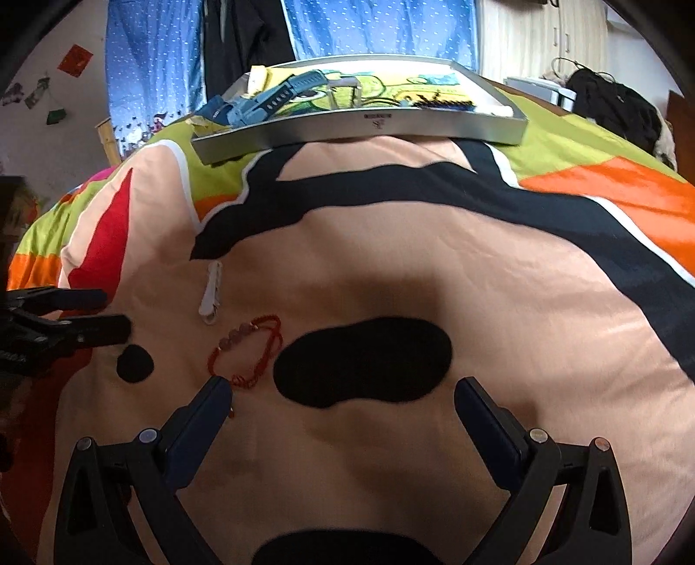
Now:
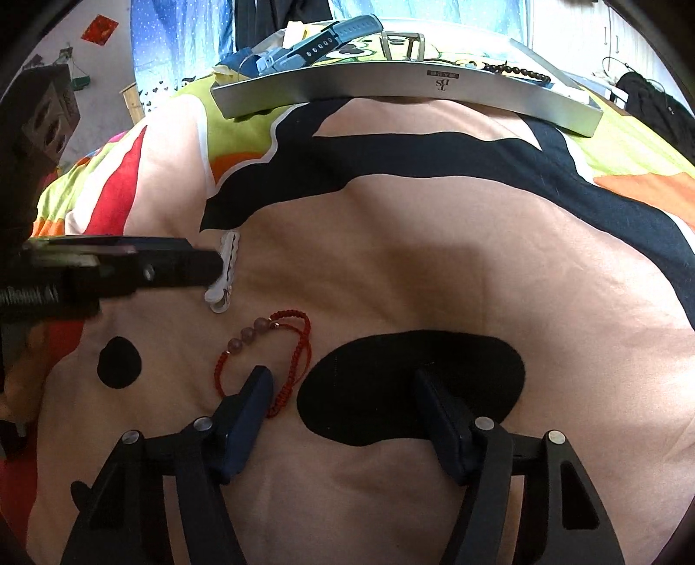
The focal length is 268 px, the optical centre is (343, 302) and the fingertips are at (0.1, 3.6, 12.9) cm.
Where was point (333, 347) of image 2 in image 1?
[299, 337]
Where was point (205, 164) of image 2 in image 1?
[189, 204]
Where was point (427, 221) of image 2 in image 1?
[367, 239]
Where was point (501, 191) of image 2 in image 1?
[425, 208]
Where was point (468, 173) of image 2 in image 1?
[400, 198]
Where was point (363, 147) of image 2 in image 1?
[316, 187]
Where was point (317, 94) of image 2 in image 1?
[278, 143]
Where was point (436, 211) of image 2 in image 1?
[374, 230]
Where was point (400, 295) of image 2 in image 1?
[349, 296]
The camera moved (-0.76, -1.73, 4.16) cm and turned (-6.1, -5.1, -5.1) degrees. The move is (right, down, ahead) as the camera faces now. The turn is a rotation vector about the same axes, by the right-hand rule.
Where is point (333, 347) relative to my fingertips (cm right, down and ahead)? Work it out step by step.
Same point in image 1: (299, 337)
Lens distortion: small
With the camera's turn undone = (299, 337) rotated by (6.1, 5.1, 5.1) degrees = (322, 305)
Parallax in y = 305 - 347 = -42 px
Pixels from centre = 305 - 302 = 3 px
Depth = (focal length * move down - pixels from centre * move ahead) / parallax = (268 * (-1.73) - 3 * 4.16) / (-42) = (-463.64 - 12.48) / (-42) = -476.12 / (-42) = 11.3 cm
Right of the camera = (x - centre x) * depth / focal length = (333 - 343) * 11.3 / 268 = -0.4 cm
Down from the camera = (y - centre y) * depth / focal length = (347 - 302) * 11.3 / 268 = 1.9 cm
From the fingertips = (right, down, depth) - fingertips = (-0.4, 1.9, 11.3) - (0.1, 3.6, 12.9) = (-0.5, -1.7, -1.6) cm
Between the fingers? no
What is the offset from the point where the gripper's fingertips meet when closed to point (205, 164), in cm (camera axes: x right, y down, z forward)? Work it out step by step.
Same point in image 1: (189, 204)
Lens distortion: too large to triangulate
Depth by eye ≈ 17.9 cm
Right of the camera ≈ -11.5 cm
Down from the camera ≈ -11.5 cm
From the fingertips = (right, down, depth) - fingertips = (-11.5, -11.5, 17.9) - (0.1, 3.6, 12.9) = (-11.6, -15.1, 5.0) cm
Between the fingers? no
